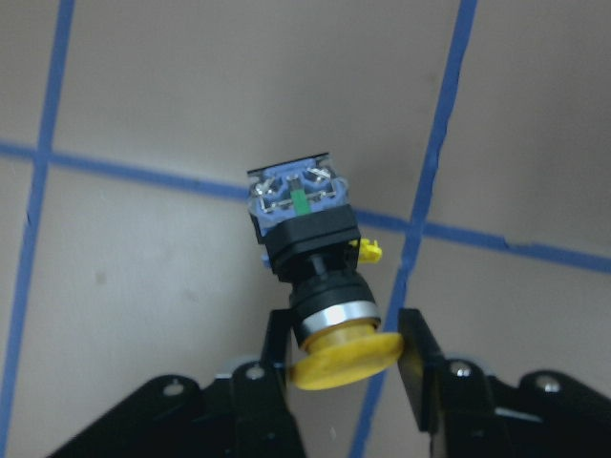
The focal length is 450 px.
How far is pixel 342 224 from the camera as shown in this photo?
6.01 inches

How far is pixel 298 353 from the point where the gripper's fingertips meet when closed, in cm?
2.5

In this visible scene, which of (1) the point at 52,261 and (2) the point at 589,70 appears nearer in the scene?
(2) the point at 589,70

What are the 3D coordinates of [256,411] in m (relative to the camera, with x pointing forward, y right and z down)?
(0.094, -0.012, 0.039)

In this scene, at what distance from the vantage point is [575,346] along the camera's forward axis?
27.7 cm

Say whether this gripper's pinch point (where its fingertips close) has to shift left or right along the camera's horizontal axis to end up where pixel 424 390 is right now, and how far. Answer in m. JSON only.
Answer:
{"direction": "right", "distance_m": 0.018}

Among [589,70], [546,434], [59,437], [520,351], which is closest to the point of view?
[546,434]

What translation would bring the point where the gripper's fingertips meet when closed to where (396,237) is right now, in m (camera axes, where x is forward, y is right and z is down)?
(0.115, 0.040, -0.033)

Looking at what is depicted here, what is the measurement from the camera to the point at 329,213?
155 millimetres

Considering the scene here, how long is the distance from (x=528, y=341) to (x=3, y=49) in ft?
1.227

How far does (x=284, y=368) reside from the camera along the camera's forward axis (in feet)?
0.400

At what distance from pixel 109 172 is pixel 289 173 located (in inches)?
6.53

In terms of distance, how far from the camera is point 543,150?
10.38 inches

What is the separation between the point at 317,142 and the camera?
0.888 feet

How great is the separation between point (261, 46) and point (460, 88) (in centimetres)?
12.1

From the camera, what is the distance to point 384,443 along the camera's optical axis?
292 millimetres

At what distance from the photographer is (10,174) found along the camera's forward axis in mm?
284

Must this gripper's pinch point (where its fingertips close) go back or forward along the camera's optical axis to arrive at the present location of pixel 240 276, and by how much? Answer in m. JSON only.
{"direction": "forward", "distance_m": 0.124}

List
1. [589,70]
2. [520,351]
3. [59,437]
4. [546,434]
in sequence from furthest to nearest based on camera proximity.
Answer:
[59,437] → [520,351] → [589,70] → [546,434]

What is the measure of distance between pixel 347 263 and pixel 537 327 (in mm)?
183

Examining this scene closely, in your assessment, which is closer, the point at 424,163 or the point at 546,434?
the point at 546,434

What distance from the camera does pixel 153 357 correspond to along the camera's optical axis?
0.963 ft

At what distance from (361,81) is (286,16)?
0.191 feet

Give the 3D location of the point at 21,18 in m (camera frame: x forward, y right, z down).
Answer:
(0.273, -0.180, -0.129)

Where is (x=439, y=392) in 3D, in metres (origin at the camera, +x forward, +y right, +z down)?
(0.104, 0.029, 0.038)

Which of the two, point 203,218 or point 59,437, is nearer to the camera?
point 203,218

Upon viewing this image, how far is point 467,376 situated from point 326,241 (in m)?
0.062
